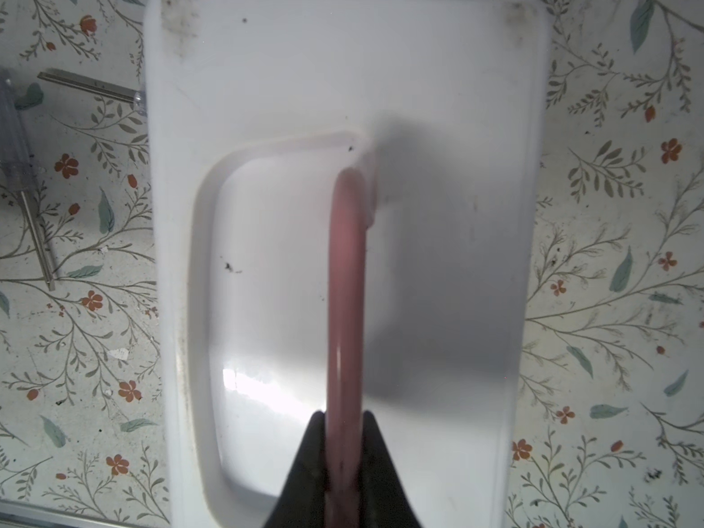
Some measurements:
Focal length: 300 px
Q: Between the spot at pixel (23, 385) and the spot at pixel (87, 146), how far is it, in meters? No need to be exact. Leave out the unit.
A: 0.19
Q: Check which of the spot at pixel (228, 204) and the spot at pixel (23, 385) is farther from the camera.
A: spot at pixel (23, 385)
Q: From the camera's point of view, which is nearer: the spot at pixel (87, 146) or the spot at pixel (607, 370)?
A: spot at pixel (87, 146)
